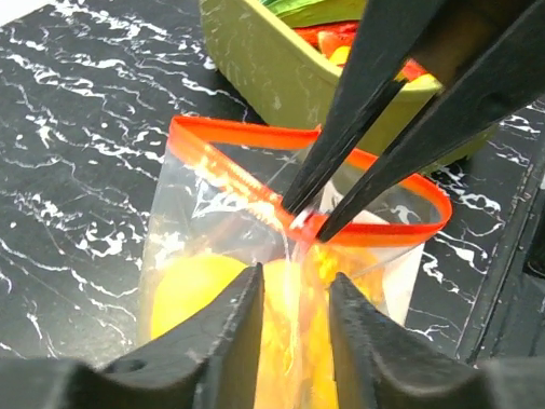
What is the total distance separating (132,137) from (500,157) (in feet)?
1.416

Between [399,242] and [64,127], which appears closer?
[399,242]

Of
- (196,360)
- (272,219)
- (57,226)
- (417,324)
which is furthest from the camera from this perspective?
(57,226)

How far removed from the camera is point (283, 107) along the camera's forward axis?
470 millimetres

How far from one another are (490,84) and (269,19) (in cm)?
31.1

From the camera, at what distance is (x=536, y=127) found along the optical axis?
0.583m

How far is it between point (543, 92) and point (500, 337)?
0.351 m

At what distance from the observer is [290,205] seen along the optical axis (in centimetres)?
16.7

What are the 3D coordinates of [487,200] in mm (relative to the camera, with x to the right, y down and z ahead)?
(237, -5, 500)

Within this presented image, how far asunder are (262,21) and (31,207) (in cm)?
28.7

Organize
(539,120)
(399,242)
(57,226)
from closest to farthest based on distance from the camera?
(399,242), (57,226), (539,120)

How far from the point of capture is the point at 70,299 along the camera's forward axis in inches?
16.13

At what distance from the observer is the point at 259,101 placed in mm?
522

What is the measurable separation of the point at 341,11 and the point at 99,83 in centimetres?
31.0

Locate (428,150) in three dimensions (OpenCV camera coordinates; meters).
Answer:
(0.047, -0.016, 0.137)

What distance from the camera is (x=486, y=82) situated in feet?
0.386

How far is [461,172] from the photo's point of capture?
0.525m

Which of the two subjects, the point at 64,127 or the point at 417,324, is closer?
the point at 417,324

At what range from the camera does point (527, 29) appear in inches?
4.07

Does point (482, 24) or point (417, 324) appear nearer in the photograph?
point (482, 24)

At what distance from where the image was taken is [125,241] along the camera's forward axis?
1.478ft

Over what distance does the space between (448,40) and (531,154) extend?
0.476m

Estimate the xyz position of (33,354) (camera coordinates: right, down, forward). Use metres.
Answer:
(-0.190, 0.120, 0.378)
